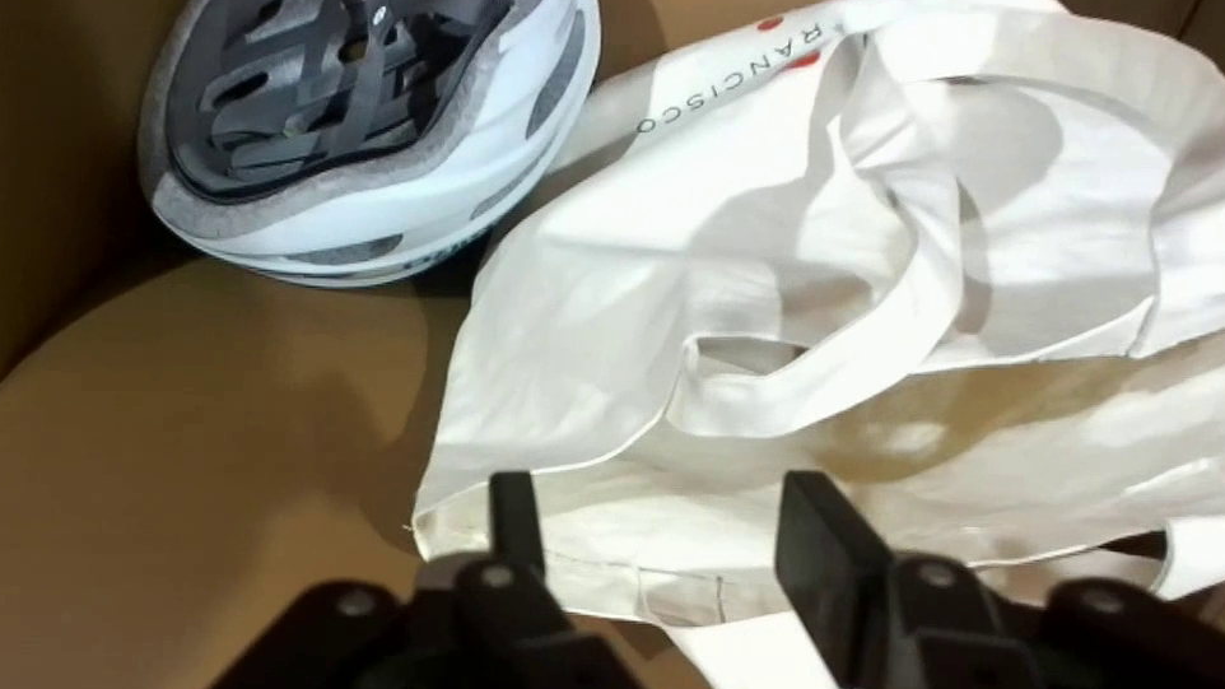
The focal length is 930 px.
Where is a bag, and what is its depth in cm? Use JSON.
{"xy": [904, 265], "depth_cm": 29.7}
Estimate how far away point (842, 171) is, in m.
0.40
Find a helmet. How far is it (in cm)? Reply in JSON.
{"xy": [362, 106], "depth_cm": 44.8}
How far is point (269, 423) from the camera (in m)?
0.45
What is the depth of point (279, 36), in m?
0.45
